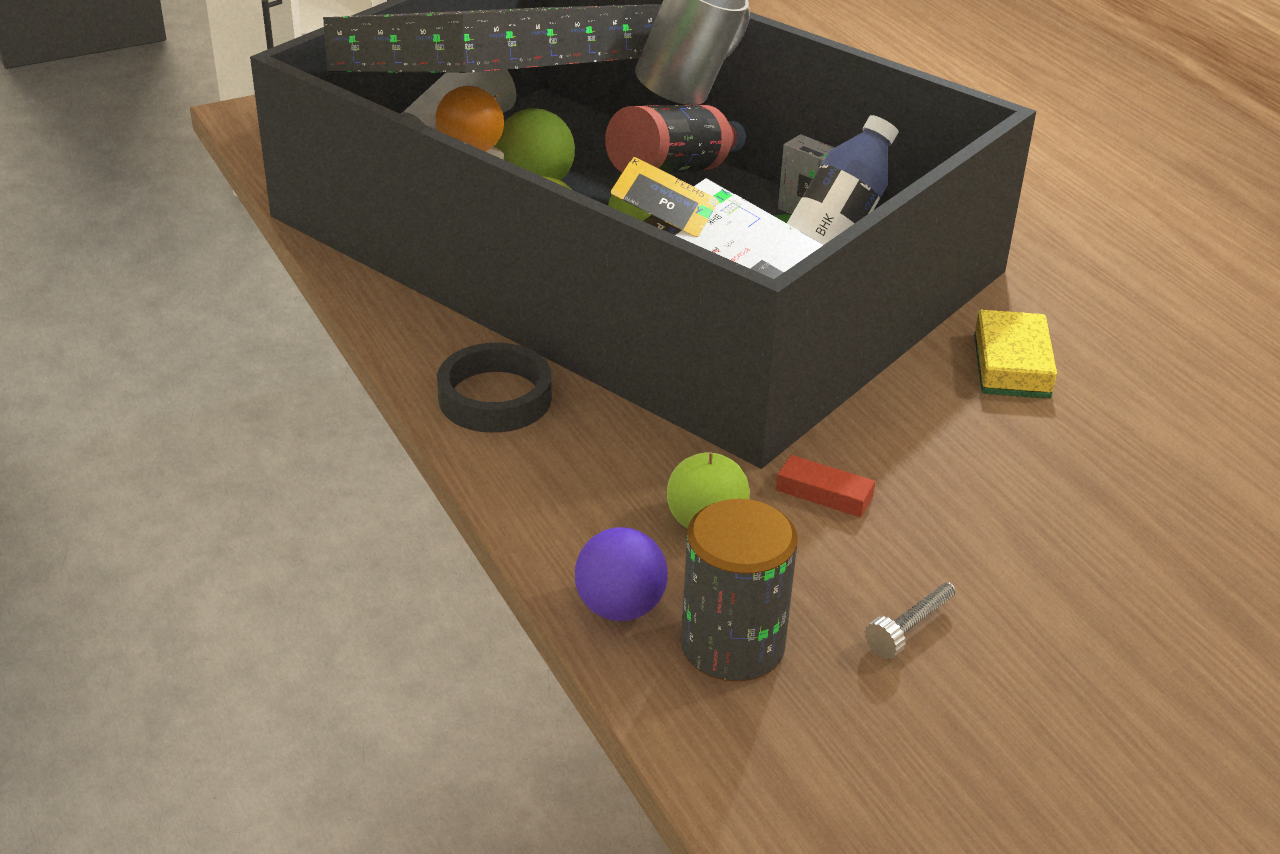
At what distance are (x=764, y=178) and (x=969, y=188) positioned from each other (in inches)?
12.67

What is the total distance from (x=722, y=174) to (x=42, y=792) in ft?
3.585

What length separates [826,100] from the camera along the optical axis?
1.586m

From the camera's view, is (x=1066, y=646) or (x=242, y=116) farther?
(x=242, y=116)

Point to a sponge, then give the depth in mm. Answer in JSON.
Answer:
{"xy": [1014, 354], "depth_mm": 1400}

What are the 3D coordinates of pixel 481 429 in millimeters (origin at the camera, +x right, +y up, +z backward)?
(-131, -2, -1337)

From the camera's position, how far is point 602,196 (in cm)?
164.7

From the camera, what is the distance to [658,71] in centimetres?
154.3

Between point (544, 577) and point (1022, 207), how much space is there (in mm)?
731

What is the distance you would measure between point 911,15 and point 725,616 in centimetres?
118.3

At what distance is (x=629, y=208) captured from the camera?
1.514 m

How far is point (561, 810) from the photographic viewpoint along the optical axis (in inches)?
76.32

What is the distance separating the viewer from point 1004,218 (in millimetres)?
1502

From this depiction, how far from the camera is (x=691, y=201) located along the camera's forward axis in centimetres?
142.6

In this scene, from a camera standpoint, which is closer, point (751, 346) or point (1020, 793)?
point (1020, 793)

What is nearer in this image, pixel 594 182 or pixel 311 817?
pixel 594 182

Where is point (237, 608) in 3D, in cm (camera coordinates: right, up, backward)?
(-54.5, -24.6, -219.4)

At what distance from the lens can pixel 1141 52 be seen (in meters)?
1.953

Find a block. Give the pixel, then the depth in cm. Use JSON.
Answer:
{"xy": [825, 485], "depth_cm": 126.9}
